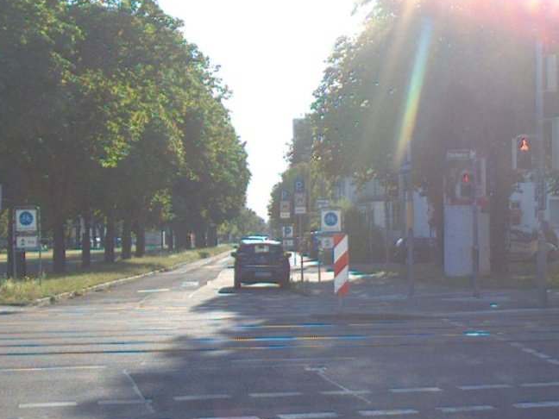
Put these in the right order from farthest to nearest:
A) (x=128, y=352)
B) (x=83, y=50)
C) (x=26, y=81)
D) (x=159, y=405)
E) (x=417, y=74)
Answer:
(x=83, y=50) > (x=417, y=74) > (x=26, y=81) > (x=128, y=352) > (x=159, y=405)

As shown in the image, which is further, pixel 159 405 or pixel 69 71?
pixel 69 71

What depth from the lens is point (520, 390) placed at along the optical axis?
42.5 feet

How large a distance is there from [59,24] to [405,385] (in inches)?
1317

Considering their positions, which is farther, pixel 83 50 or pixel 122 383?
pixel 83 50

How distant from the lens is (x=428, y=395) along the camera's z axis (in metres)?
12.8

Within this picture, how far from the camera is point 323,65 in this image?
5665 centimetres

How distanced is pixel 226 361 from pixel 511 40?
64.1 ft

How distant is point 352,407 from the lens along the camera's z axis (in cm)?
1227

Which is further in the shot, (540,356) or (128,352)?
(128,352)

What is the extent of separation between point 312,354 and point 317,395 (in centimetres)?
368

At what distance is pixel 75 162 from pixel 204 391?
4732cm

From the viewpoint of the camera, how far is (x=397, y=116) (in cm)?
4506

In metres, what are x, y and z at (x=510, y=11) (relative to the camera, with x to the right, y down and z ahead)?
(5.67, -4.63, 34.17)

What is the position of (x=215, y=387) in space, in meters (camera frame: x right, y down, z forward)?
(-0.63, 1.67, 13.68)

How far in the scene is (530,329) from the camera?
64.8 ft

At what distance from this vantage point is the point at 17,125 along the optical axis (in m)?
41.2

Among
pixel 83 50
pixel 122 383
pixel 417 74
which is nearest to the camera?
pixel 122 383

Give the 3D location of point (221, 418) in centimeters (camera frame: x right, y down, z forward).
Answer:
(-48, 166, 1156)

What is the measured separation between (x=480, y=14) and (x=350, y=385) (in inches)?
980

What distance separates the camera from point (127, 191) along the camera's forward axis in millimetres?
74077

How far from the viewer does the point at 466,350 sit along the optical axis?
16880mm

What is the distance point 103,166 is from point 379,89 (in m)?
14.0
